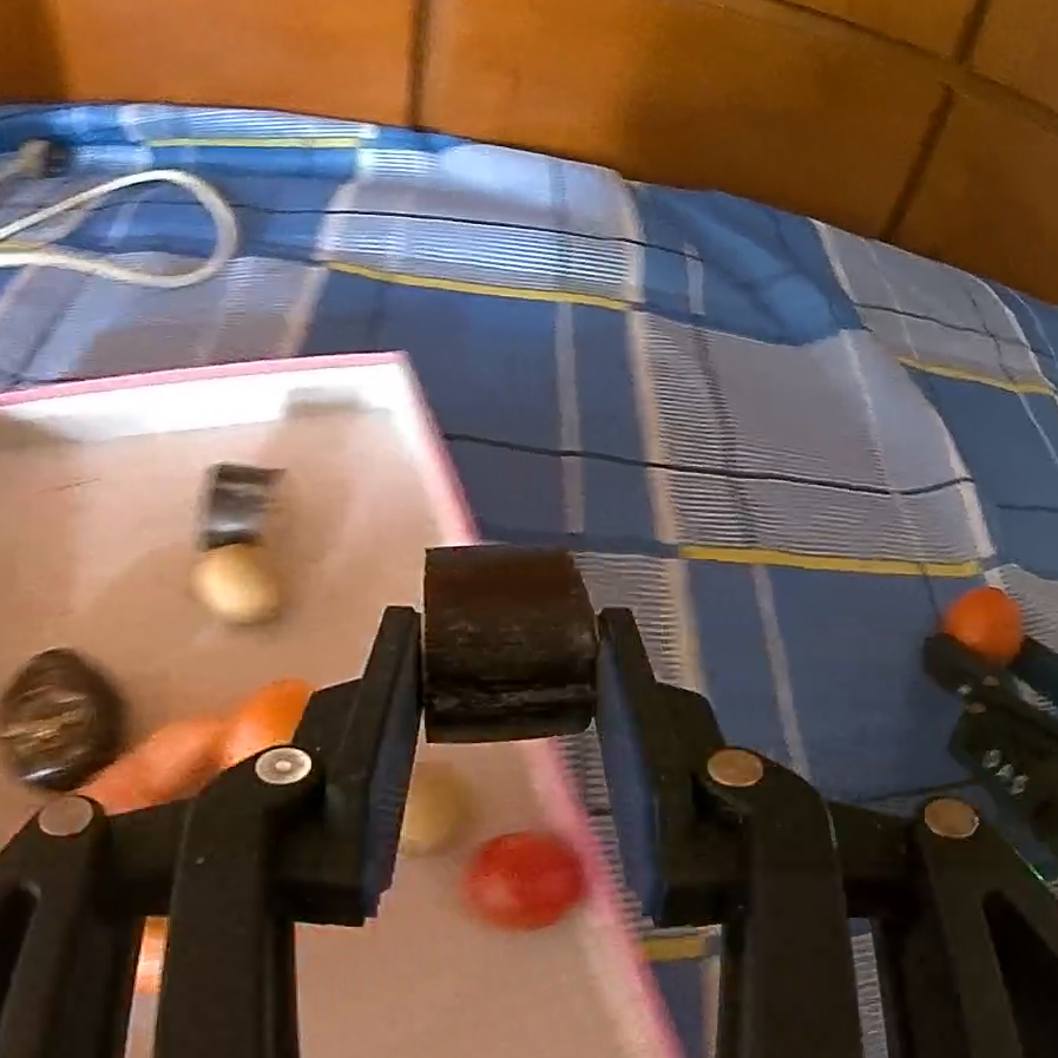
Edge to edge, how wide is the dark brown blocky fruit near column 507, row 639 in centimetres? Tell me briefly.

Probably around 2.7 cm.

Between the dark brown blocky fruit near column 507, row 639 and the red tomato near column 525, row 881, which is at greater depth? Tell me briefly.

The red tomato.

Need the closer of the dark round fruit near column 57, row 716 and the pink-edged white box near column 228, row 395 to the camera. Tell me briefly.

Closer: the dark round fruit

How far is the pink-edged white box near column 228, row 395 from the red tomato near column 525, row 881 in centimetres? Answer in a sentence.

They're about 21.1 cm apart.

